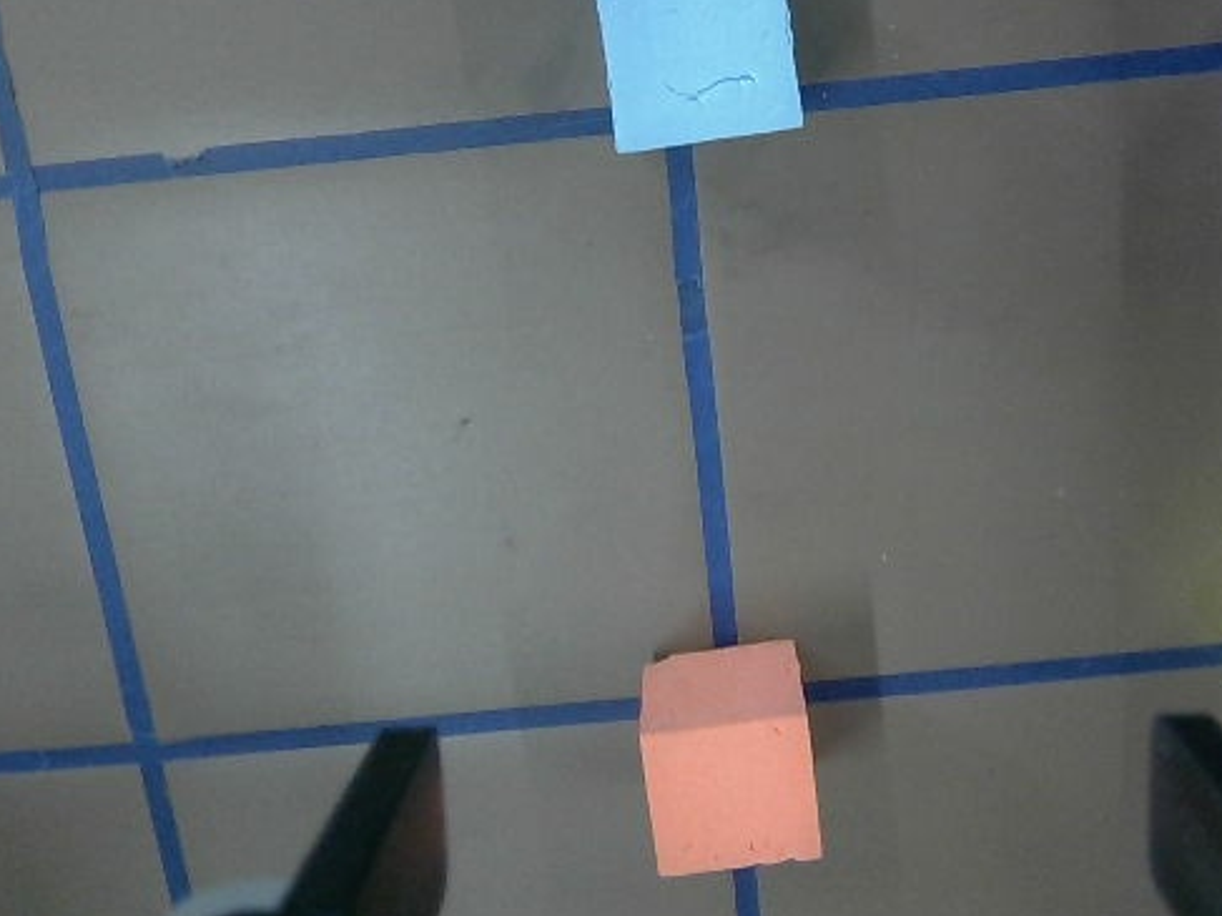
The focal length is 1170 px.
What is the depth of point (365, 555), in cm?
47.0
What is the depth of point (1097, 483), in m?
0.463
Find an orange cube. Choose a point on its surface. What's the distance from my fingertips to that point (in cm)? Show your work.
Where the fingertips would meet: pixel (788, 746), depth ≈ 16.0 cm
Orange cube: pixel (728, 764), depth ≈ 42.2 cm
Ahead = object depth - fingertip depth = 42.2 - 16.0 = 26.2 cm
Right of the fingertips ≈ -0.2 cm
Down from the fingertips ≈ 10.1 cm
Total distance = sqrt(ahead^2 + right^2 + down^2) = sqrt(26.2^2 + (-0.2)^2 + 10.1^2) = 28.1 cm
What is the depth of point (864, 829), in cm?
49.7
